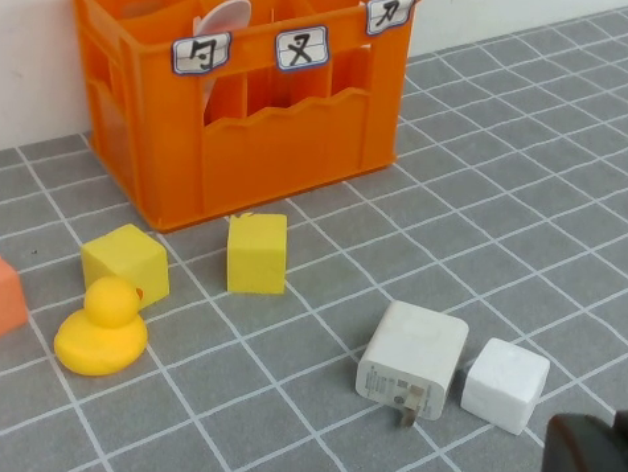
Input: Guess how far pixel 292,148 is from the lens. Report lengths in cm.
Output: Pixel 292,148 sits about 55.4cm away.
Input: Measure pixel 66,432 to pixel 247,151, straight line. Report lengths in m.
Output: The distance is about 0.220m.
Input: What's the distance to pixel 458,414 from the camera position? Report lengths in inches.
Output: Roughly 16.4in.
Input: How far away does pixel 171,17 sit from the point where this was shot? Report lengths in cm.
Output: Looks like 53.5cm.
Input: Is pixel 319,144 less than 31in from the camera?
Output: Yes.
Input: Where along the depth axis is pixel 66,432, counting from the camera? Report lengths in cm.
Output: The depth is 40.6cm.
